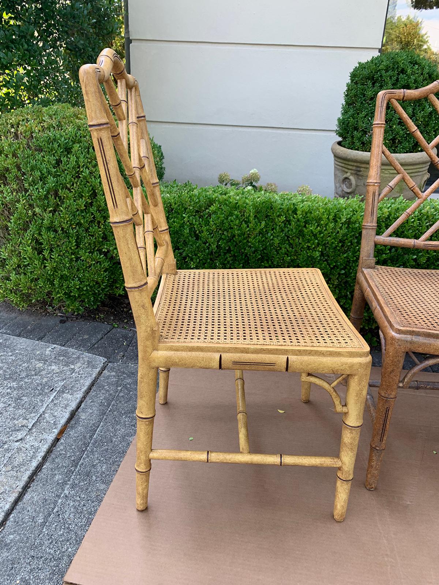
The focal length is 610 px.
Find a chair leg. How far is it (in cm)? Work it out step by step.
Location: (350, 438)
Opposite edges: (337, 521), (370, 359)
Apparent size = √((370 − 337)² + (521 − 359)²) = 165 px
Actual size ≈ 35.4 cm
Depth = focal length × actual size / apparent size = 610 × 35.4 / 165 = 130.9 cm
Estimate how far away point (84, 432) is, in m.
1.68
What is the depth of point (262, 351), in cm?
125.9
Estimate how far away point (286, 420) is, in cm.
173.2
